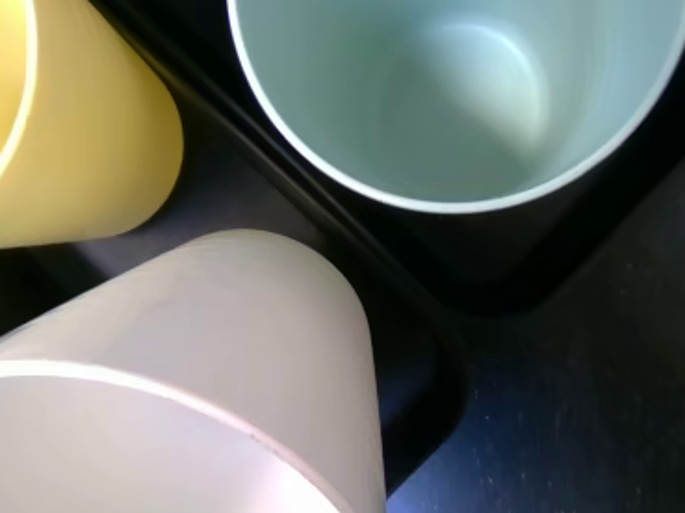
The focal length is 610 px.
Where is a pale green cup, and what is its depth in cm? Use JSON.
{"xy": [453, 99], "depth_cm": 17.1}
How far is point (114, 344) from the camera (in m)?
0.071
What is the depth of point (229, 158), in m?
0.182
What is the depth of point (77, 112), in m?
0.113
